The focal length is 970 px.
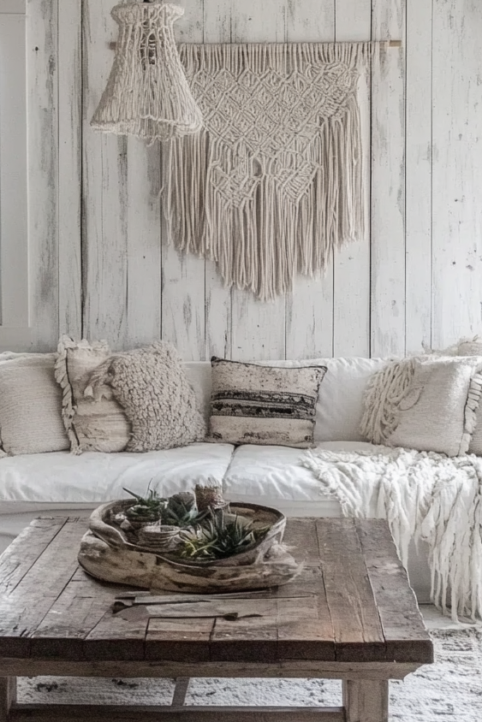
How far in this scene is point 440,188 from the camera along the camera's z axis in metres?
3.99

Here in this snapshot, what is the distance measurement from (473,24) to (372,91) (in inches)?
19.4

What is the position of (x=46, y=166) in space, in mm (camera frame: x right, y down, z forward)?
(-810, -812, 4014)

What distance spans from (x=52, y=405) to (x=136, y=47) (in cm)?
166

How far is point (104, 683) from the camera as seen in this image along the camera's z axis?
103 inches

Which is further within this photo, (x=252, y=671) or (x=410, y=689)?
(x=410, y=689)

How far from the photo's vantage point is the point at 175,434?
3614mm

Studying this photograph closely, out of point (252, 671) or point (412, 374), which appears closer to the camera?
point (252, 671)

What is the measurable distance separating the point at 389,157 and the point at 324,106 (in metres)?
0.35

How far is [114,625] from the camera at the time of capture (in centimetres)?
188

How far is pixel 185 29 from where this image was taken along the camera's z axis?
3.95m

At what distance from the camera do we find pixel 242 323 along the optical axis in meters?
4.06

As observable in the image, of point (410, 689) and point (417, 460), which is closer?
point (410, 689)

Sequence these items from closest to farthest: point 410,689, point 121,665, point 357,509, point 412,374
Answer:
point 121,665
point 410,689
point 357,509
point 412,374

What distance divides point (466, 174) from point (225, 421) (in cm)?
143

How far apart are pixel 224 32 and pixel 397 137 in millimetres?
835

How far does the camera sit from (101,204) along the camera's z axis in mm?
4025

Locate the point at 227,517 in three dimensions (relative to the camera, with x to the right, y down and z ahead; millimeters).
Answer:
(-32, 357, 2258)

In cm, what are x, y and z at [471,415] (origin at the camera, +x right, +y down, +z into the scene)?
(81, 19, 344)

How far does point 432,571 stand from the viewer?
3111 millimetres

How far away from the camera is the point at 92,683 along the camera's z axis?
2.63 m

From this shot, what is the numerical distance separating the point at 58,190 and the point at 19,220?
205mm

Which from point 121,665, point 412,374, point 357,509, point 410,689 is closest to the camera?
point 121,665
